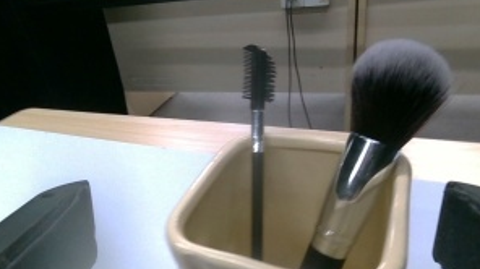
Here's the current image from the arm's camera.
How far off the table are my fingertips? Roughly 12.3 cm
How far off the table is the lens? Roughly 19.1 cm
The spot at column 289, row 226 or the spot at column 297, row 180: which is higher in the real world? The spot at column 297, row 180
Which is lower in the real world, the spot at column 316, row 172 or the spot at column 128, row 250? The spot at column 128, row 250
